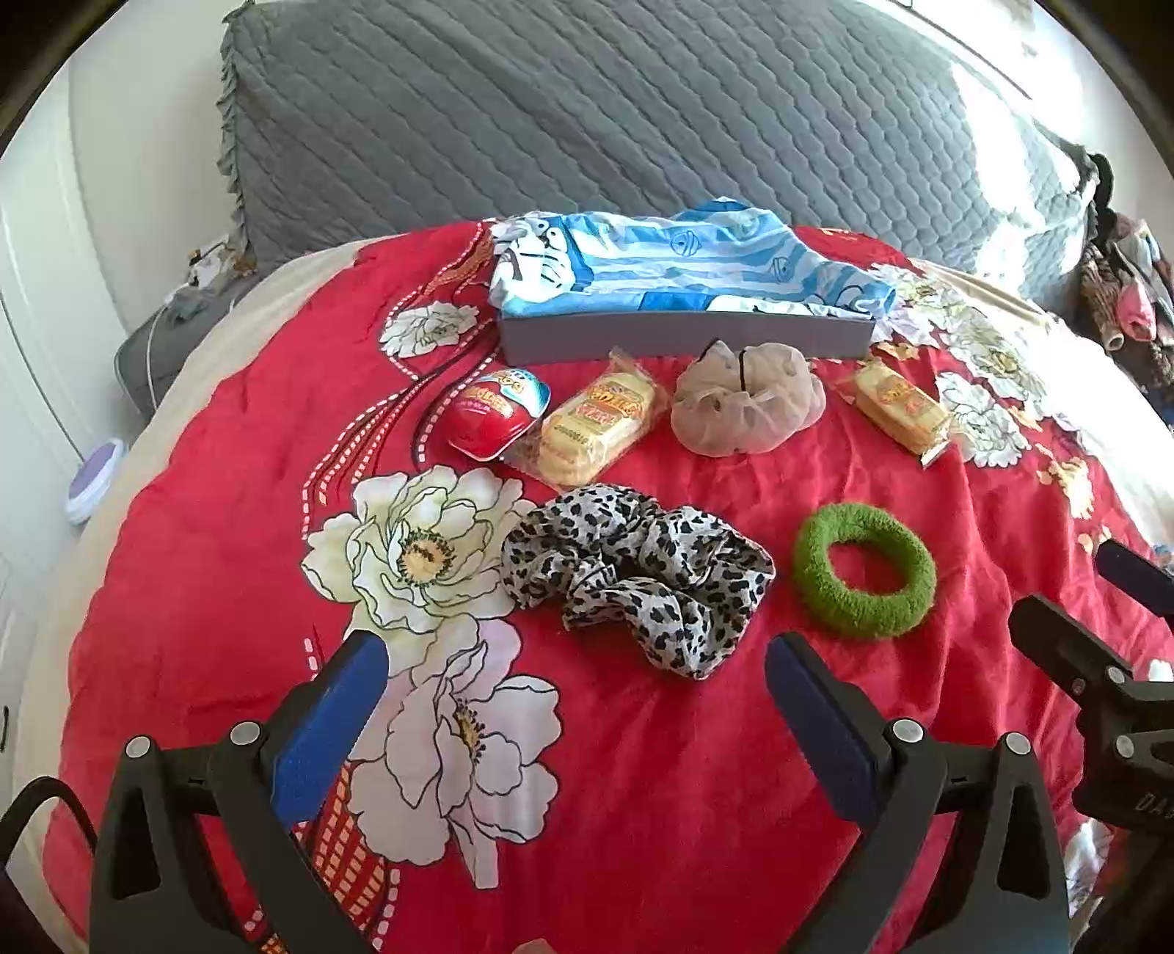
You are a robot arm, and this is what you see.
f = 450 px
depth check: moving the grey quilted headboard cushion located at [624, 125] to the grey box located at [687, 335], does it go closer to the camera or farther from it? closer
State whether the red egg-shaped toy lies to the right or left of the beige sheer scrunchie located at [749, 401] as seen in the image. left
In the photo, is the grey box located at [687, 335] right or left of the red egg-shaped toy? right
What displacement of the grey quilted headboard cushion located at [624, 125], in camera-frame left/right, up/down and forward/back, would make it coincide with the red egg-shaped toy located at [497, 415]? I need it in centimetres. left: 11.1, down: 52.4, back: 27.3
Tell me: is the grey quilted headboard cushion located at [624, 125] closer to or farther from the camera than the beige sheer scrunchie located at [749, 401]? farther
